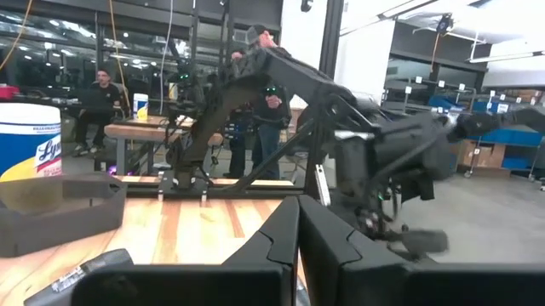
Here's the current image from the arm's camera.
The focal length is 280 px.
Input: I'd like the distance from the camera to the spot at pixel <202, 195>. [m]
Output: 0.71 metres
Input: For this photo, is the spot at pixel <111, 152> or the spot at pixel <244, 191> closer to the camera?
Output: the spot at pixel <244, 191>
Input: Estimate the extra distance from the camera to the spot at pixel <492, 155> compared with the spot at pixel <408, 168>. [m]
Output: 4.72 metres
Input: Compute the norm of the vector from the spot at pixel <492, 155> to the spot at pixel <408, 168>. [m]
Output: 6.11 metres
Input: Can you tell how far the spot at pixel <501, 249> is from the camera? [m]
Output: 2.47 metres
Input: Judge whether the spot at pixel <209, 35> lies more than 2 metres away from the camera. (yes/no)
Output: yes
